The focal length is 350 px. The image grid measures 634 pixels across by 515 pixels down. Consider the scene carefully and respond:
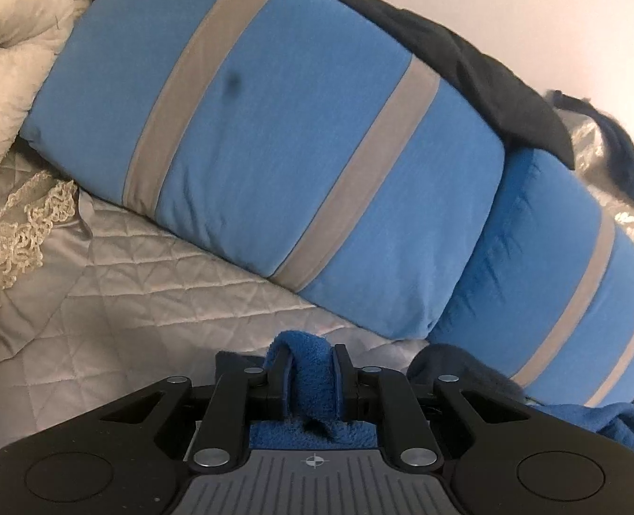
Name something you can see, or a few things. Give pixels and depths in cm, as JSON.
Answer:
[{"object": "fuzzy blue fleece cloth", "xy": [313, 384], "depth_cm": 11.1}, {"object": "quilted grey bed cover", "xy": [139, 299], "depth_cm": 29.1}]

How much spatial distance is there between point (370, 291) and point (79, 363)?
0.298m

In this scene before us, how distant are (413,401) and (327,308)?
326 mm

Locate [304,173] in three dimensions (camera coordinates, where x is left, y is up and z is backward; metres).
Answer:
(0.012, 0.081, -0.326)

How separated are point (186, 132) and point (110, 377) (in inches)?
8.80

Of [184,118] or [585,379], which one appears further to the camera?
[585,379]

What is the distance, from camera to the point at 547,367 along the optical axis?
1.371 feet

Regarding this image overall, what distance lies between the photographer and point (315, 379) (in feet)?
0.368

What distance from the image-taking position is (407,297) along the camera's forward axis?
38.4 centimetres

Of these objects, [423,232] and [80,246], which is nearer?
[80,246]

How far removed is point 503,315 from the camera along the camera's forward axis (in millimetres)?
399

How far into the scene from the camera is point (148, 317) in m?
0.283

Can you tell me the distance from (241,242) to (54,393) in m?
0.234

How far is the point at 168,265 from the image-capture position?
33.8 cm

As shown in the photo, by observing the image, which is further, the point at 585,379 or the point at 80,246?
the point at 585,379

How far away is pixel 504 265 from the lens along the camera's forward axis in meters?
0.387

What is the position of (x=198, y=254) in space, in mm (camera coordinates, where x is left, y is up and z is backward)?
(131, 4, -368)

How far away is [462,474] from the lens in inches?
1.98
